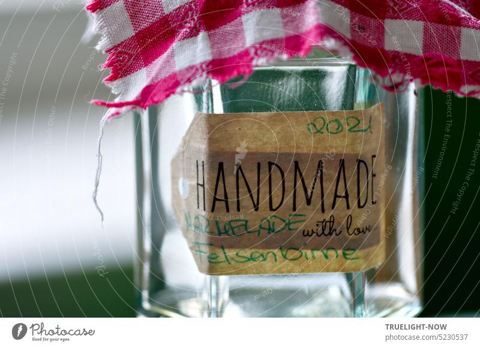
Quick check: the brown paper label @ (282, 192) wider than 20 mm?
yes
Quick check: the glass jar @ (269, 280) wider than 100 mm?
no
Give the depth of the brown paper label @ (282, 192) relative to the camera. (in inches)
8.1 in
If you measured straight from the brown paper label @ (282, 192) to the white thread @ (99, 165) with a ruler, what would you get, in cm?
4.5 cm
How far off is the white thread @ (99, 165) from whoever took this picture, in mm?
208 mm
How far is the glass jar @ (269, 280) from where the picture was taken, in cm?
21.5 cm
